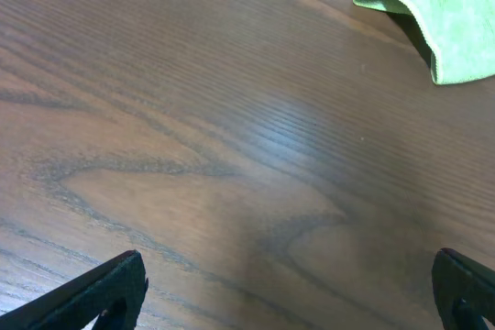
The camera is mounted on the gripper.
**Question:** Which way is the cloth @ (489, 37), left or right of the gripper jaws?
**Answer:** right

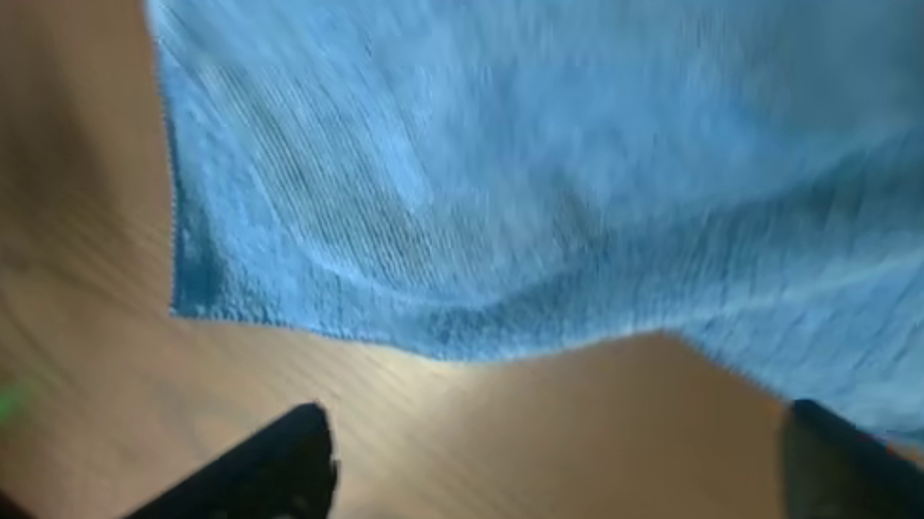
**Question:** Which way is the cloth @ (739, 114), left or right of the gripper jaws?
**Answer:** right

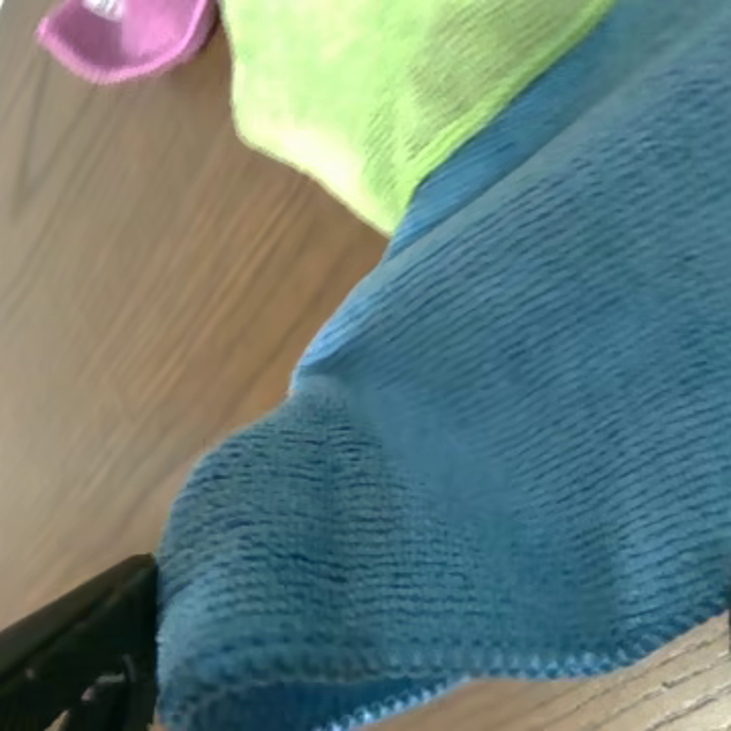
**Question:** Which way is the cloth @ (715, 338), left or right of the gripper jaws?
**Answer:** right

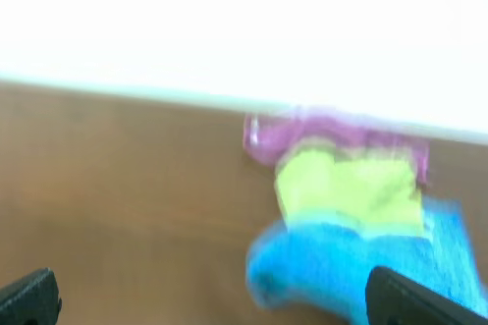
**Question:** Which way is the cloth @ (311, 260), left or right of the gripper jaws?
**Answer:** right

